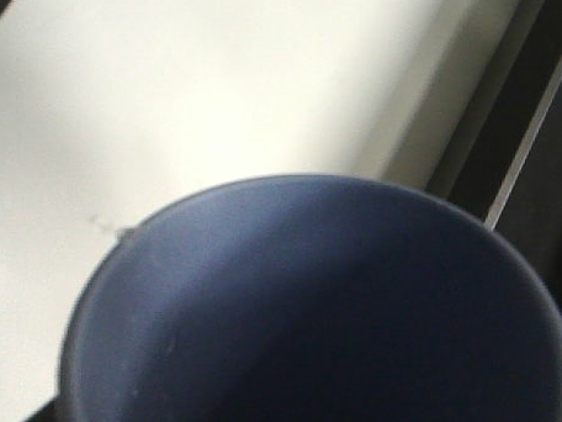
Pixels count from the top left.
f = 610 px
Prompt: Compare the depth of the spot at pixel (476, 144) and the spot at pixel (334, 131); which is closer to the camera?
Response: spot at pixel (476, 144)

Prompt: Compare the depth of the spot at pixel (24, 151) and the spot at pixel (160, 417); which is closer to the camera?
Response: spot at pixel (160, 417)

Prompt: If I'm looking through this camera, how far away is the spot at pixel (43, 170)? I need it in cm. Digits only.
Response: 32.3

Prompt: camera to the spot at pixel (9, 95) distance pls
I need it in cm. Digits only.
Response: 32.8

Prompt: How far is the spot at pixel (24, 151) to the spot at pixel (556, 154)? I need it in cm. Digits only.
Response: 28.5

